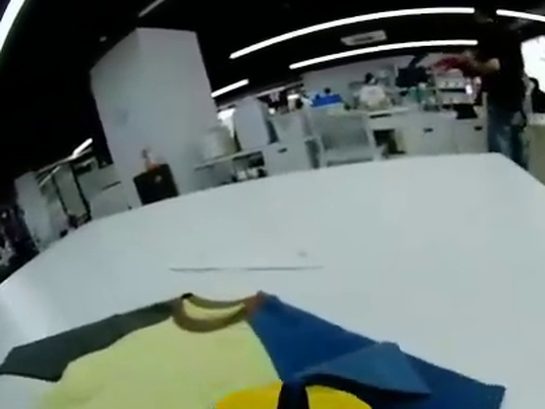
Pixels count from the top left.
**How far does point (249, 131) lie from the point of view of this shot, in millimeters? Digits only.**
2497

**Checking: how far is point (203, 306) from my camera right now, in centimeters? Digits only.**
34.3

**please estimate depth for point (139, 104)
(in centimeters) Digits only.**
273.7

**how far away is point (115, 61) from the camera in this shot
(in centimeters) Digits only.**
265.9

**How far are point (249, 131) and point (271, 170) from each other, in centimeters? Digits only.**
41.6

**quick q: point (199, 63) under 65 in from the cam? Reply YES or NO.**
NO

